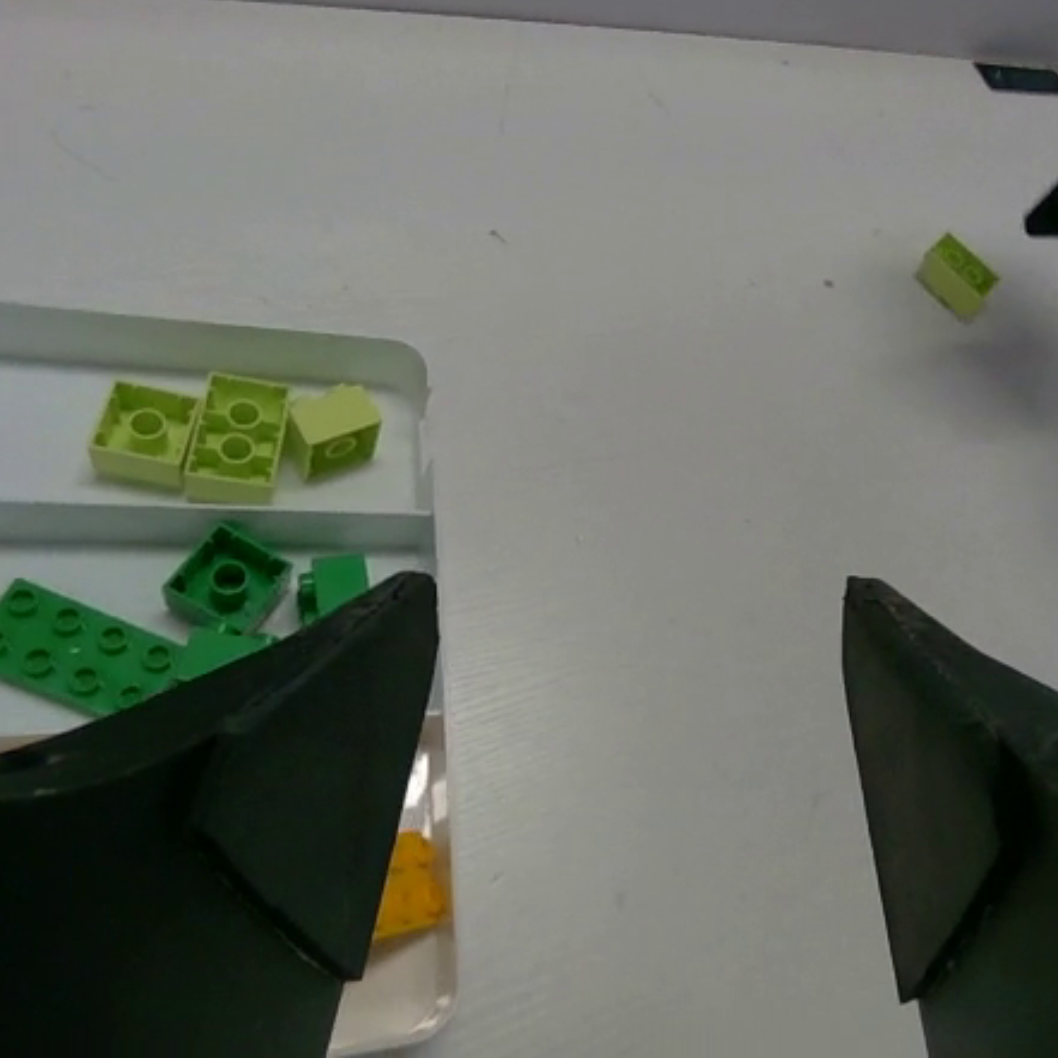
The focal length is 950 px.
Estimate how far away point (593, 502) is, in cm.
44.3
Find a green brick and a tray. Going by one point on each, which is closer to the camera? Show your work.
Green brick: at (44, 644), depth ≈ 31.9 cm
Tray: at (10, 375), depth ≈ 36.6 cm
Comparison: 31.9 < 36.6
Closer: green brick
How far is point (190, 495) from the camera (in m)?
0.363
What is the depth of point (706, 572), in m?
0.448
